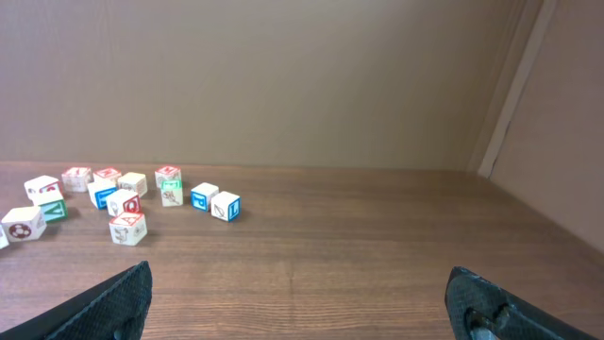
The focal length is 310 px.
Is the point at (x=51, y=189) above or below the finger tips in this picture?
Above
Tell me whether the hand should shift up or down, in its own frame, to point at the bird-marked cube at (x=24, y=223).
Down
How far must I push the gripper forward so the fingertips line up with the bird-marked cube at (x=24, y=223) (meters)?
0.232 meters
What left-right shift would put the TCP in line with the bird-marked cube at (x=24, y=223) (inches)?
Left: 13.1 inches
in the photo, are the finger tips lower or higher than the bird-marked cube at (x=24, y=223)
Lower
